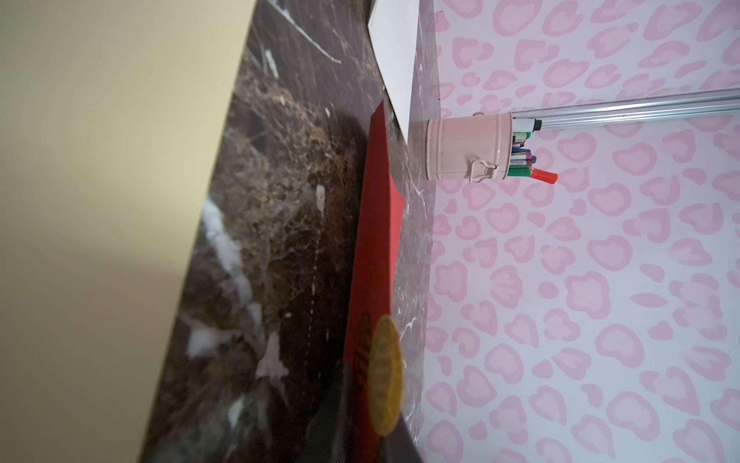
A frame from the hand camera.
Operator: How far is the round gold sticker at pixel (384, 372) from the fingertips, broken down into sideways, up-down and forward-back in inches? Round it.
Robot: Should be 0 inches right, 1 inch up and 1 inch back.
